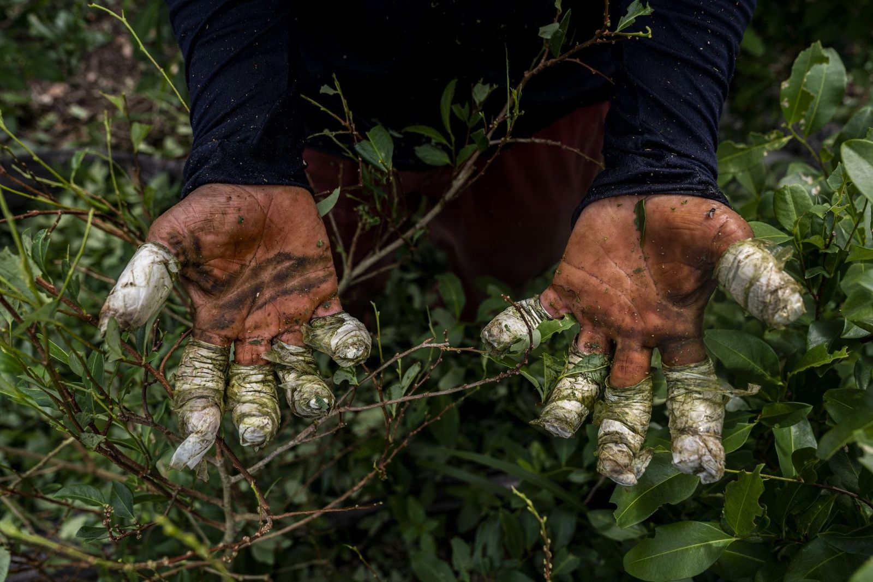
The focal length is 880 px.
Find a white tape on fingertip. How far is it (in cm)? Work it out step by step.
Position in the image: (141, 288)
Opposite edges: (105, 332), (167, 249)
Apparent size = √((167 - 105)² + (332 - 249)²) = 104 px
Actual size ≈ 5.6 cm
Depth = focal length × actual size / apparent size = 880 × 5.6 / 104 = 47.4 cm
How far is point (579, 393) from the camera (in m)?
0.51
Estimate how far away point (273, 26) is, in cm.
55.8
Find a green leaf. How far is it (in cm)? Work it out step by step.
Position in the image: (824, 91)
Opposite edges: (809, 134), (836, 50)
Apparent size = √((836 - 809)² + (134 - 50)²) = 88 px
Actual size ≈ 5.9 cm
Depth = focal length × actual size / apparent size = 880 × 5.9 / 88 = 59.0 cm
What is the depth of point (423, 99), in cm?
64.4
